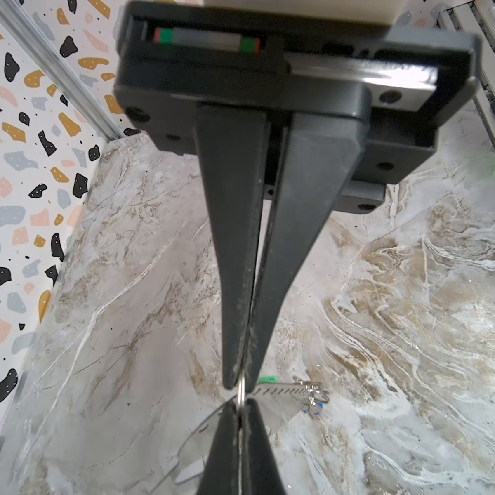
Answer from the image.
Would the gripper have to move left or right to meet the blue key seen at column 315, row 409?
I'd say right.
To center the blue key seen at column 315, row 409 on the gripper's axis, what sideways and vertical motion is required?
The gripper should go 3.5 in to the right and 7.2 in down.
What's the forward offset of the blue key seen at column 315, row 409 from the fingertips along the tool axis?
Around 5.5 in to go.
